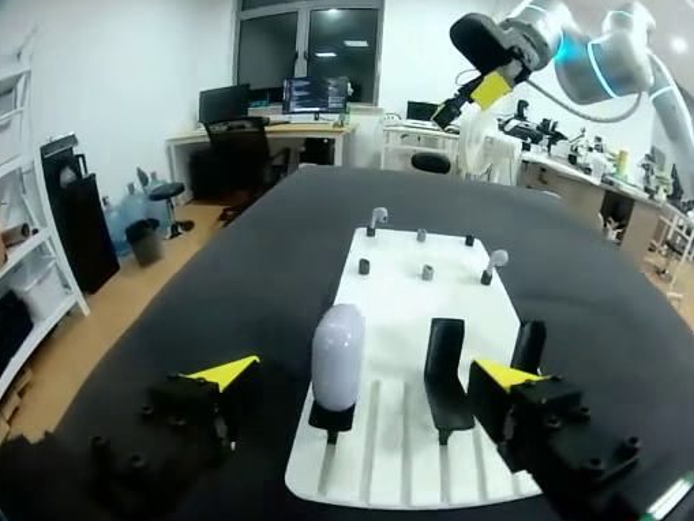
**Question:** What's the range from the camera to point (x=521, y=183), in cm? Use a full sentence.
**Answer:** The distance between the lens and point (x=521, y=183) is 163.2 centimeters.

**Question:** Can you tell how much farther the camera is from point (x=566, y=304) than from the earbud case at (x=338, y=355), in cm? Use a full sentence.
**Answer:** Behind the earbud case at (x=338, y=355), at a greater camera distance, sits point (x=566, y=304), by 11.4 centimeters.

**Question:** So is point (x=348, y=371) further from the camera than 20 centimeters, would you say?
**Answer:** no

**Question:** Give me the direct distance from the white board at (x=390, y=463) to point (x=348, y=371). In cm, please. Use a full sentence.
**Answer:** The white board at (x=390, y=463) and point (x=348, y=371) are 5.7 centimeters apart.

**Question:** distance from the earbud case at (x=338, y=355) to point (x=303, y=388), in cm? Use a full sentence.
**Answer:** The estimated distance from point (x=303, y=388) to the earbud case at (x=338, y=355) is 6.9 centimeters.

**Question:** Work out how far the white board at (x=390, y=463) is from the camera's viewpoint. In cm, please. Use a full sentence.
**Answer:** The white board at (x=390, y=463) sits 11.7 centimeters from the camera.

